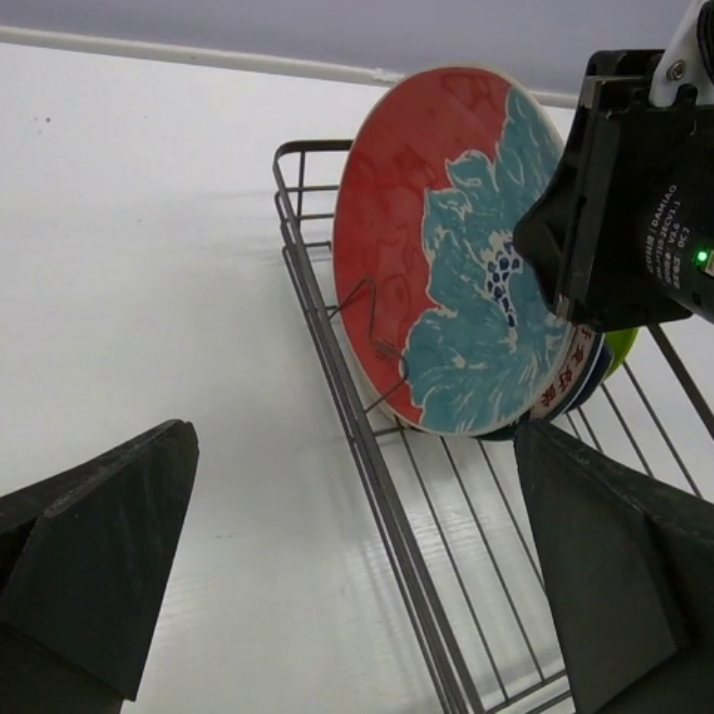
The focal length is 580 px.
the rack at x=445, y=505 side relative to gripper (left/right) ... right
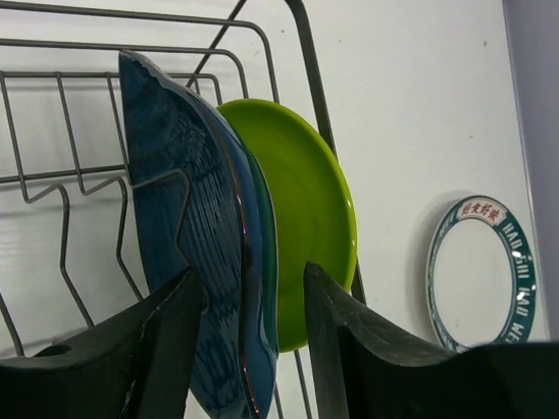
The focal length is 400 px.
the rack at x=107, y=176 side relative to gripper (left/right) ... left
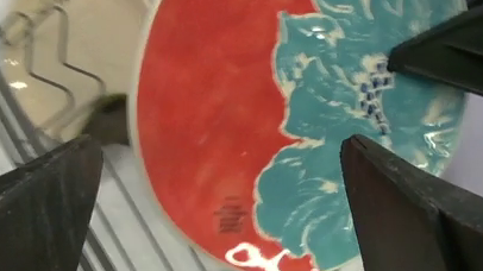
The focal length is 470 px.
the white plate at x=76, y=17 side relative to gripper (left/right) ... left
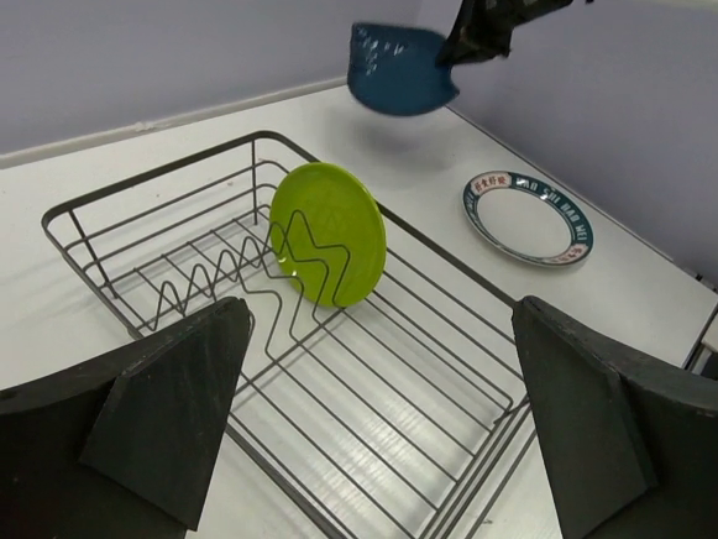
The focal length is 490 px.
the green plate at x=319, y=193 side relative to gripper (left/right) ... left
